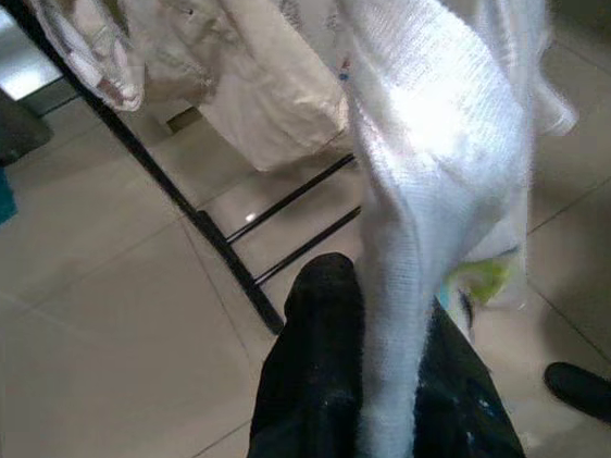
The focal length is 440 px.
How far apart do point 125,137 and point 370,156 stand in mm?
633

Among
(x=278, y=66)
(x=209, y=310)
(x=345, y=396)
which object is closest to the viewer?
(x=345, y=396)

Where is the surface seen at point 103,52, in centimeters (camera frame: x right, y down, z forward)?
(-24.1, -21.0, 53.2)

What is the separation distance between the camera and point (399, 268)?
0.192 feet

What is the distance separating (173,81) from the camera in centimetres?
55.9

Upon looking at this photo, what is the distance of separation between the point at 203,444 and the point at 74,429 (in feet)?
0.901

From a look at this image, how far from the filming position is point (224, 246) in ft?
2.967

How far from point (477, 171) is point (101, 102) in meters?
0.602

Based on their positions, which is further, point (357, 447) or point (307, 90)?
point (307, 90)

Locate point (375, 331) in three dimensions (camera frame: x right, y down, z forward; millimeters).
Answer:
(10, 14, 59)

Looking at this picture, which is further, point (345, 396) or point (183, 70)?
point (183, 70)

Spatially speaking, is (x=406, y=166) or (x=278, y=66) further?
(x=278, y=66)

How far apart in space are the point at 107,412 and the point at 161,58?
2.312 ft

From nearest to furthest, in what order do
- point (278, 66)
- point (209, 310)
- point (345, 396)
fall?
point (345, 396) → point (278, 66) → point (209, 310)

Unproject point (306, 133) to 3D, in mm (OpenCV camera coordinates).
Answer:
(0, -117, 542)

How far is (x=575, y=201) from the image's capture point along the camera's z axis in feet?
2.993

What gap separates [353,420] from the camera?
0.057 metres

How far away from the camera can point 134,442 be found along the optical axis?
834 mm

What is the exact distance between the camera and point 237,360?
2.849ft

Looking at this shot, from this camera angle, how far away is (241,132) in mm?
573

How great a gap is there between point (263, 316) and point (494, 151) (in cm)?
86.2

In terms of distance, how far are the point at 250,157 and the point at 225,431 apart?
0.532m

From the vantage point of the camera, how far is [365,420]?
57 millimetres
